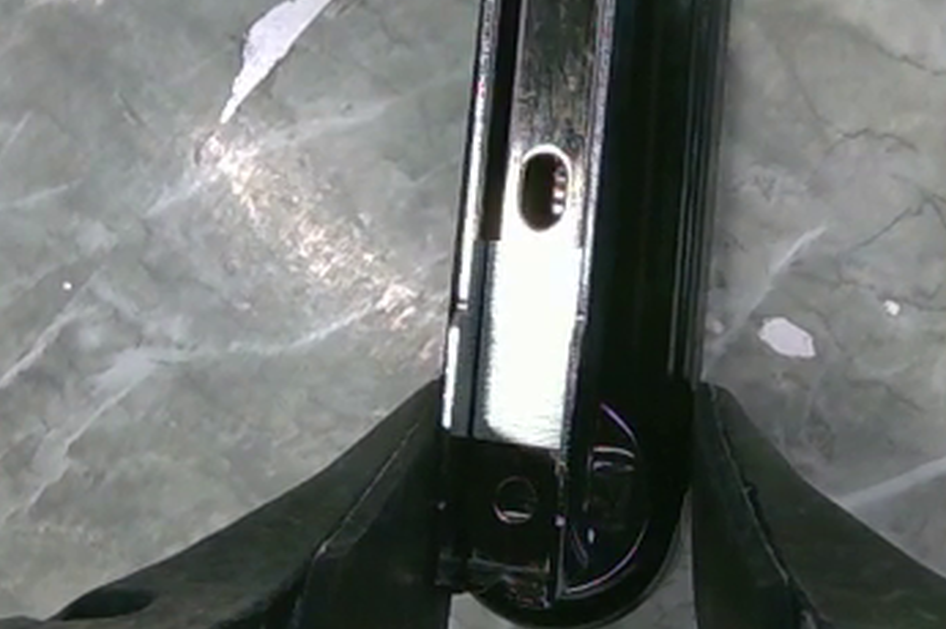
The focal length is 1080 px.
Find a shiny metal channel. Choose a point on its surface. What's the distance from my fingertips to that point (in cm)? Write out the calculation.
Where the fingertips would meet: at (574, 413), depth ≈ 14.9 cm
Shiny metal channel: at (545, 69), depth ≈ 13.6 cm
Ahead = object depth − fingertip depth = 13.6 − 14.9 = -1.3 cm
Right of the fingertips ≈ -0.3 cm
Down from the fingertips ≈ -4.5 cm
Distance = √(ahead² + right² + down²) = √((-1.3)² + (-0.3)² + (-4.5)²) = 4.7 cm
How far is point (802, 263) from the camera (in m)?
0.15
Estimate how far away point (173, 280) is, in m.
0.16
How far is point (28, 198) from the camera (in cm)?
16.5
